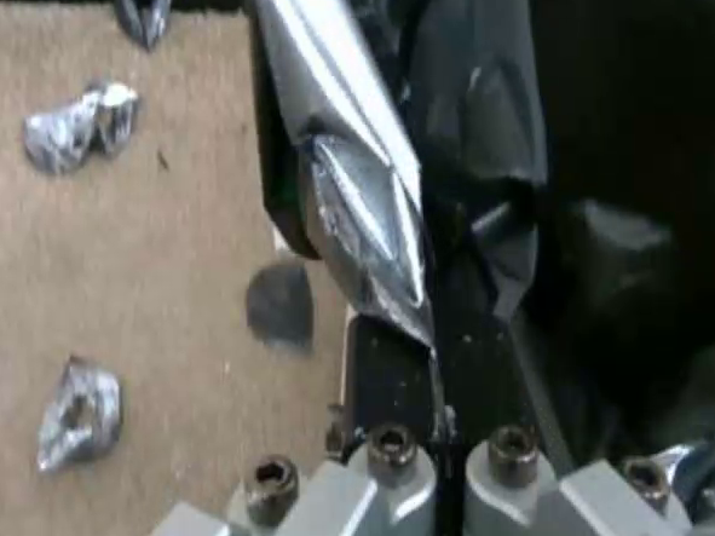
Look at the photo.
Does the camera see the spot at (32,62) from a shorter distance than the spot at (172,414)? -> No.
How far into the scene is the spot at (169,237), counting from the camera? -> The scene depth at the spot at (169,237) is 17.4 inches.
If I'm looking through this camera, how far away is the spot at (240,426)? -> The distance between the camera and the spot at (240,426) comes out to 15.2 inches.
